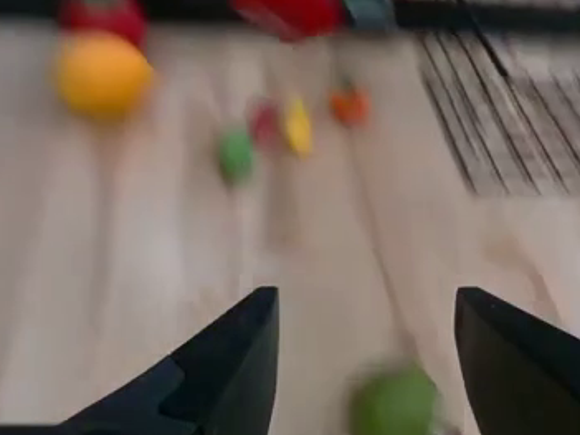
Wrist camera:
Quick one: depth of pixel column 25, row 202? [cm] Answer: 39.3 centimetres.
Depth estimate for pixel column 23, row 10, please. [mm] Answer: 530 millimetres.
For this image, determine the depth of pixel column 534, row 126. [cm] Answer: 49.4 centimetres.
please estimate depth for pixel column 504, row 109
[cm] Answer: 50.8 centimetres.
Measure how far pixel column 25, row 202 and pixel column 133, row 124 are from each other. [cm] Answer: 10.8 centimetres.
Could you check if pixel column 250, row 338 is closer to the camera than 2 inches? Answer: No.
